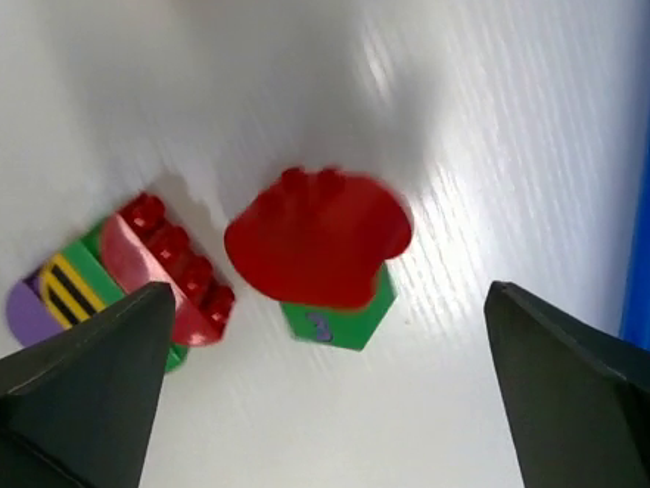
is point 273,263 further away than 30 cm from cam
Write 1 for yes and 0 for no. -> 0
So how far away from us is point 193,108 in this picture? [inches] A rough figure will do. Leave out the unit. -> 9
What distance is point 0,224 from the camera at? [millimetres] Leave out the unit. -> 244
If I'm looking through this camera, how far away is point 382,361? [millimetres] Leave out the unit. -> 265
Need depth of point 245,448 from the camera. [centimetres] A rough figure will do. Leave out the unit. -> 28
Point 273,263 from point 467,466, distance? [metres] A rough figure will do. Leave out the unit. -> 0.16
